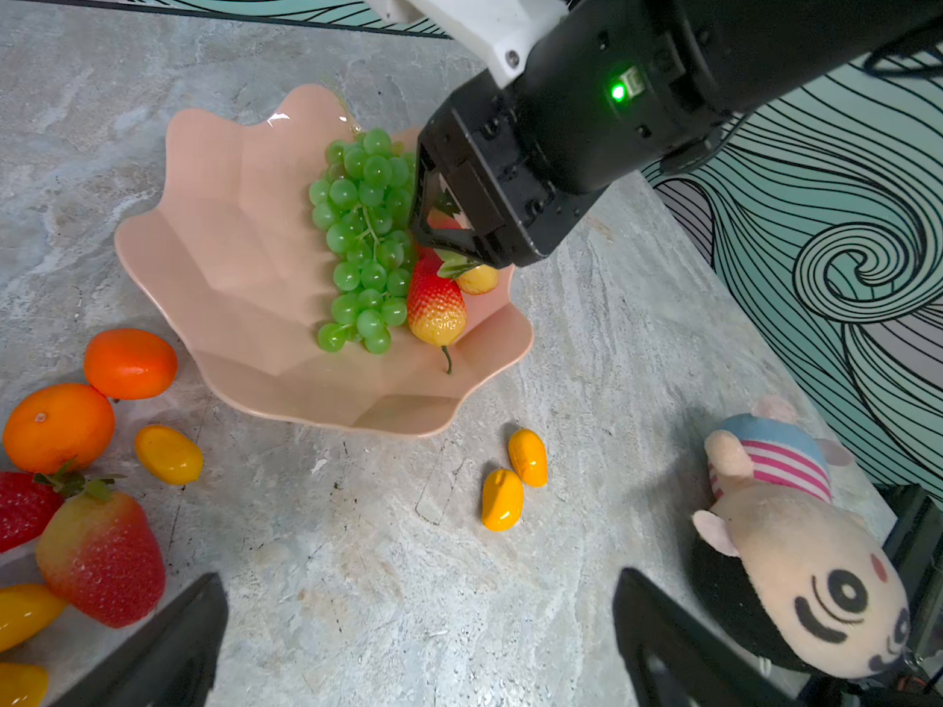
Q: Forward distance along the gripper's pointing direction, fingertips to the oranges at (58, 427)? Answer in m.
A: ~0.100 metres.
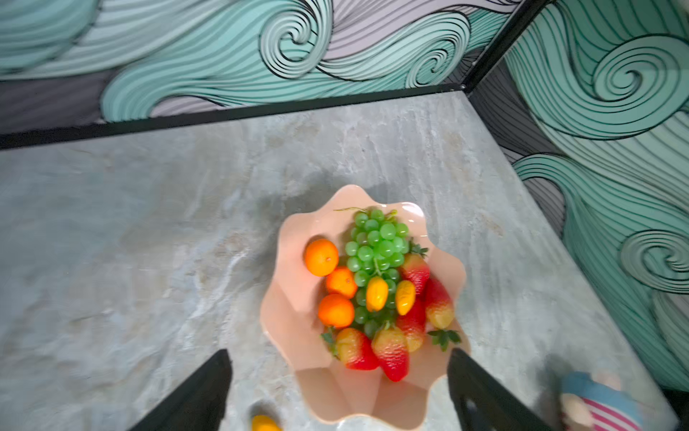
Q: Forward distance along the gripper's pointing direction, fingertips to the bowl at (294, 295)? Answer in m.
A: ~0.159 metres.
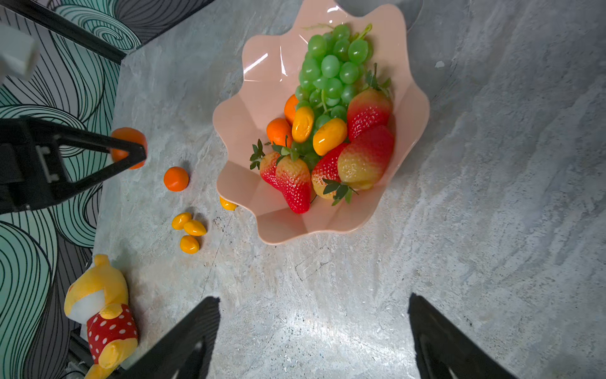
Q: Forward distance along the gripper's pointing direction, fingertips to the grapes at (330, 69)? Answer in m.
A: ~0.162 metres.
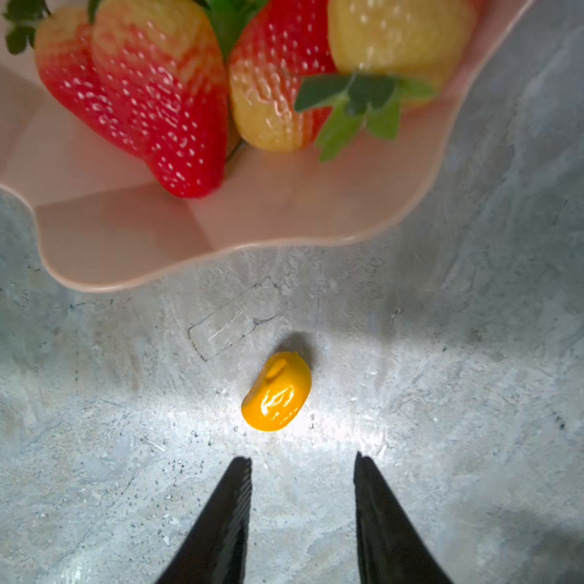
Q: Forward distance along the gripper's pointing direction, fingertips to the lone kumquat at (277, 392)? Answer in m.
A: ~0.051 metres.
